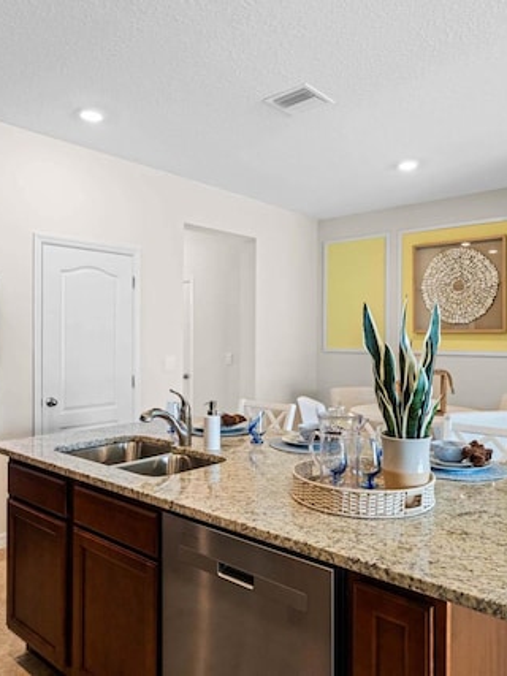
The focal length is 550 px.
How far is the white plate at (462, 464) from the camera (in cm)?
194.7
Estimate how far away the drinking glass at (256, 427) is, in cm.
245.3
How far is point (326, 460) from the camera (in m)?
1.598
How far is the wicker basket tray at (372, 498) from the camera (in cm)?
147.3
